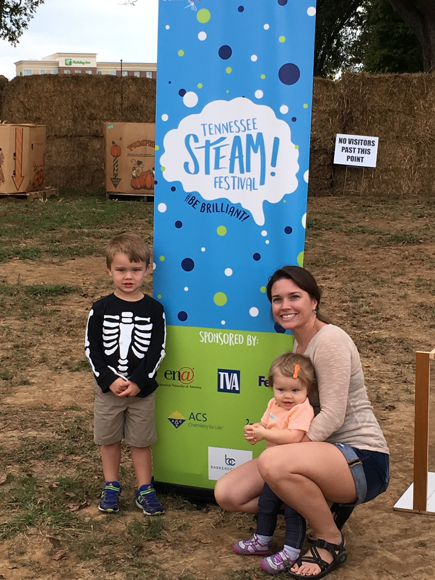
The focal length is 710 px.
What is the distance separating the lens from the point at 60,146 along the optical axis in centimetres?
1554

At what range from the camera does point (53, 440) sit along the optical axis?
13.2 feet

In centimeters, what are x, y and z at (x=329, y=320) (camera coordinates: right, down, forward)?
(47, 13, 299)

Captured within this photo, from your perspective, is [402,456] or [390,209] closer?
[402,456]

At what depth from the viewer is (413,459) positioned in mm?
3475

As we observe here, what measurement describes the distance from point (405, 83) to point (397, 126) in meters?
0.84

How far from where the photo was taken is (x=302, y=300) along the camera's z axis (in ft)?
9.37

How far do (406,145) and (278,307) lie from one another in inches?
495

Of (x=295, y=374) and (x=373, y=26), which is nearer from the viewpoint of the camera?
(x=295, y=374)

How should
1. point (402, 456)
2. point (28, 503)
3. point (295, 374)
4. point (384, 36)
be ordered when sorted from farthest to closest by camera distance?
1. point (384, 36)
2. point (402, 456)
3. point (28, 503)
4. point (295, 374)

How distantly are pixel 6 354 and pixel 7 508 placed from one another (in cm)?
235

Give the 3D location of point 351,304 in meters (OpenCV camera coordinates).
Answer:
(1.30, 0.14, 6.84)

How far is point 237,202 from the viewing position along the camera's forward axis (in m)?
3.08

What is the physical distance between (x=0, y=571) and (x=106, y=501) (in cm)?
59

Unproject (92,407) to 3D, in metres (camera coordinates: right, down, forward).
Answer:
(-0.80, 0.75, 4.52)

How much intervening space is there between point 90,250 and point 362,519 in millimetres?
6574

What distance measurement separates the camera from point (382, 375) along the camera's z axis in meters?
5.10

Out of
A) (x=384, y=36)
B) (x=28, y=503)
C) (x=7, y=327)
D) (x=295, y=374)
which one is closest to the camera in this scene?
(x=295, y=374)

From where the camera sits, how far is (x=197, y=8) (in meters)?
3.04

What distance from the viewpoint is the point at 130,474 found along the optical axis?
3664 mm

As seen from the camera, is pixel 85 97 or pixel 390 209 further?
pixel 85 97

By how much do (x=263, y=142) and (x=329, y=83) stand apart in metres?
12.6

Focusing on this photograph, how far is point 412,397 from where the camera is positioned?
15.4 feet
